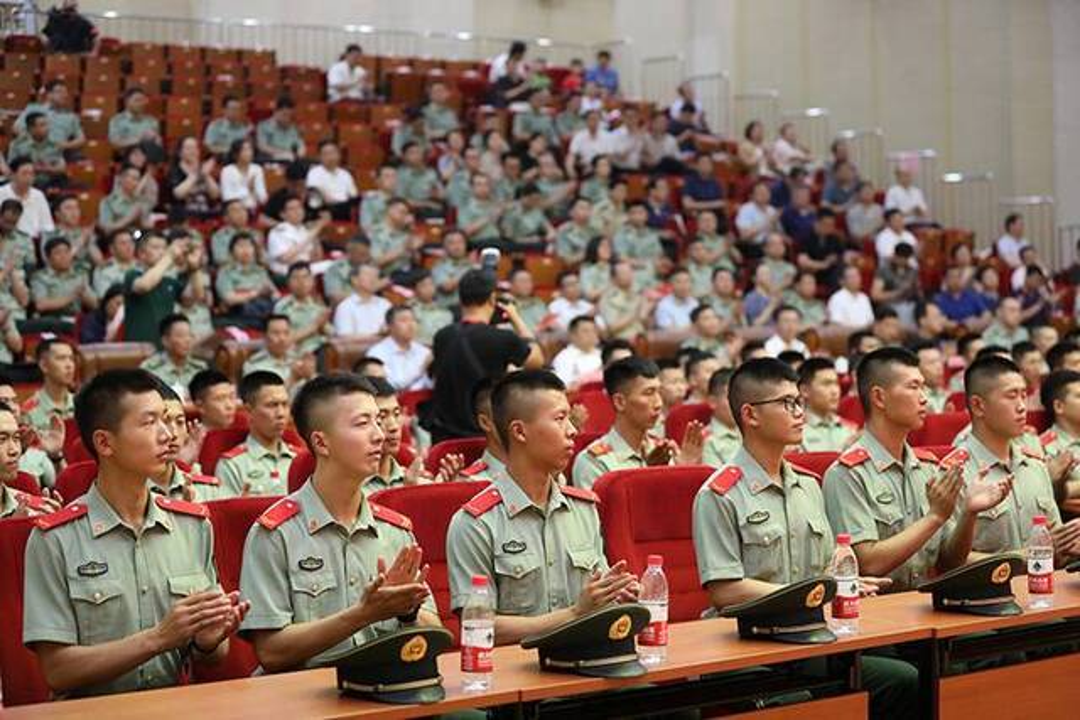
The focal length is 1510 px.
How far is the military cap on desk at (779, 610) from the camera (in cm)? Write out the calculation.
Opposite edges: (723, 611), (828, 611)
Real size ≈ 26.7 cm
Size in the image = 828 - 723 = 105 px
Depth = focal length × real size / size in the image = 1510 × 26.7 / 105 = 384.0 cm
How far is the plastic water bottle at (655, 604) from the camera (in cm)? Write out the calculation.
Opposite edges: (653, 555), (653, 666)
Real size ≈ 27.6 cm
Size in the image = 666 - 555 = 111 px
Depth = focal length × real size / size in the image = 1510 × 27.6 / 111 = 375.5 cm
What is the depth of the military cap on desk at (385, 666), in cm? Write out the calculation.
Opposite edges: (333, 666), (438, 666)
Real size ≈ 22.9 cm
Size in the image = 438 - 333 = 105 px
Depth = focal length × real size / size in the image = 1510 × 22.9 / 105 = 329.3 cm
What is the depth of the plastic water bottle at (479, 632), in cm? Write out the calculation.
Opposite edges: (477, 574), (477, 691)
Real size ≈ 26.6 cm
Size in the image = 691 - 574 = 117 px
Depth = focal length × real size / size in the image = 1510 × 26.6 / 117 = 343.3 cm
